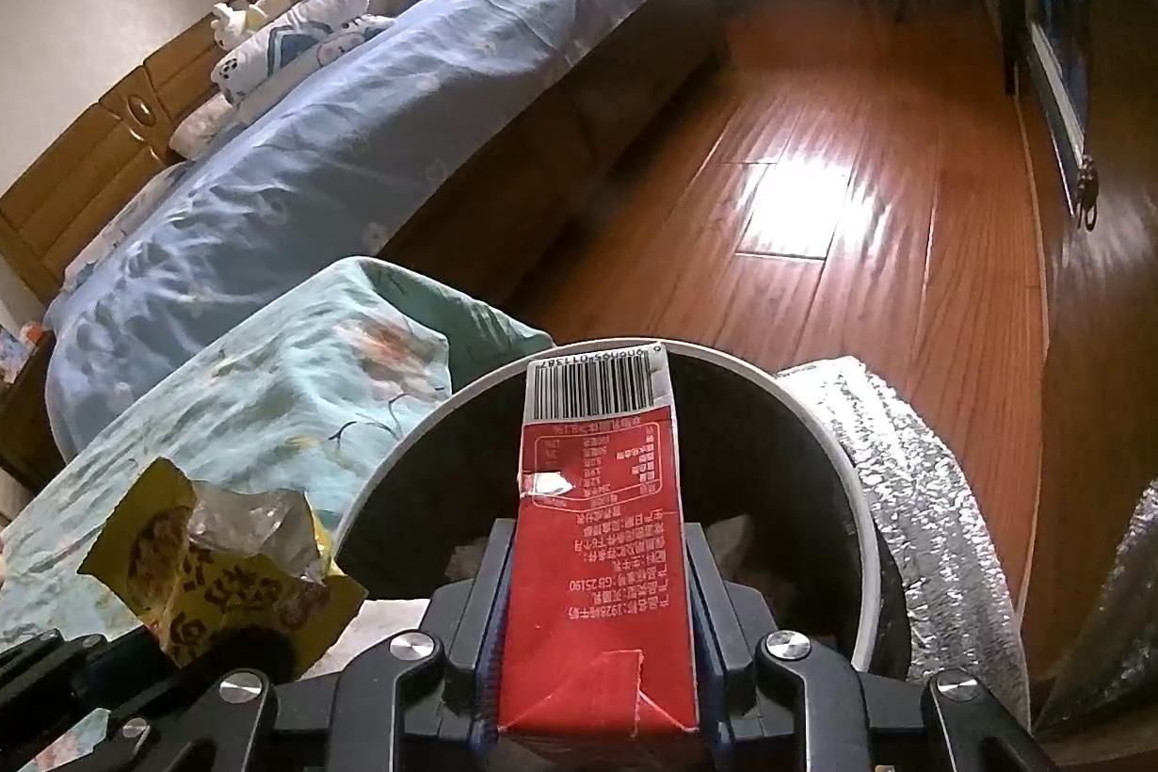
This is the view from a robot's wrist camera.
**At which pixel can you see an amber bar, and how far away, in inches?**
This photo doesn't show any amber bar.

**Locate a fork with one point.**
This image doesn't seem to have a fork in it.

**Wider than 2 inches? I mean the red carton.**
No

